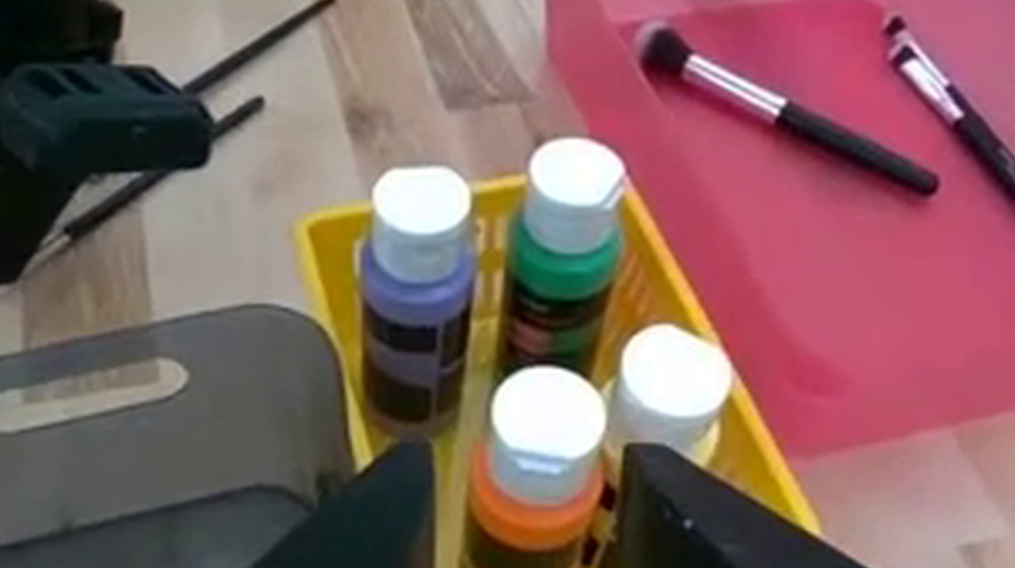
Width-wise, the white cap at 549,410 comes in at 2.6 cm.
Out of the white cap at 549,410 and the red tray at 905,312, closest to the camera is the white cap.
As the crow flies, the white cap at 549,410 to the red tray at 905,312 is 21.8 cm.
